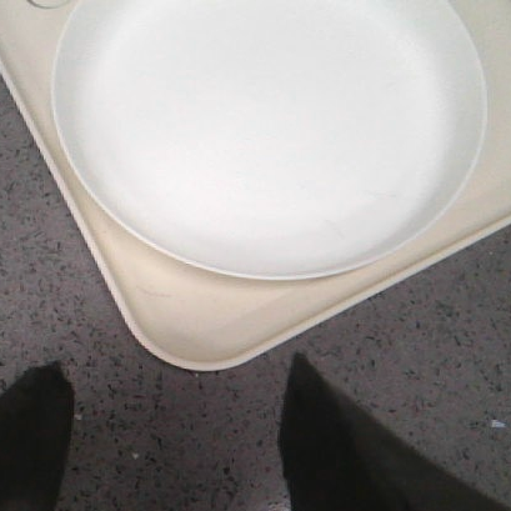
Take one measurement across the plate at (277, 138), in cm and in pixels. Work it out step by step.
Real size ≈ 17.6 cm
Edge pixels: (60, 139), (481, 139)
Size in pixels = 481 - 60 = 421 px
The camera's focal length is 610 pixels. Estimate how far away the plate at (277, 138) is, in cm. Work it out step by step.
Depth = focal length × real size / size in pixels = 610 × 17.6 / 421 = 25.5 cm
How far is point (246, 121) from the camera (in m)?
0.278
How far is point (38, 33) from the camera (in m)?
0.298
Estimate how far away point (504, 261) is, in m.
0.255
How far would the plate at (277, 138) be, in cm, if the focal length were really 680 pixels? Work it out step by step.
Depth = focal length × real size / size in pixels = 680 × 17.6 / 421 = 28.4 cm
